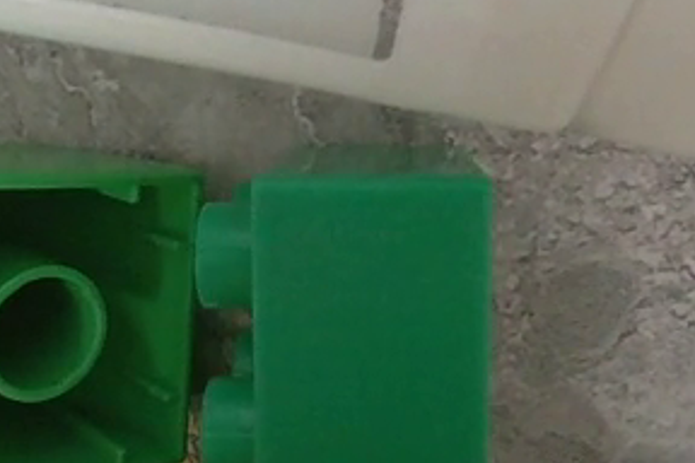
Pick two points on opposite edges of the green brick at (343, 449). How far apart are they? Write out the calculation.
Actual size ≈ 2.3 cm
Edges: (203, 449), (486, 449)
Size in pixels = 486 - 203 = 283 px
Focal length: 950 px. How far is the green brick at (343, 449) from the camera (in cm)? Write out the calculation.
Depth = focal length · actual size / size in pixels = 950 · 2.3 / 283 = 7.7 cm
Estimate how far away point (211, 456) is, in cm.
7.8
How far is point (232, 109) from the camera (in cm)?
10.5
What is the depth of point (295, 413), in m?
0.075
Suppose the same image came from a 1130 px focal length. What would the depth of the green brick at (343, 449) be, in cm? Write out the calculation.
Depth = focal length · actual size / size in pixels = 1130 · 2.3 / 283 = 9.2 cm
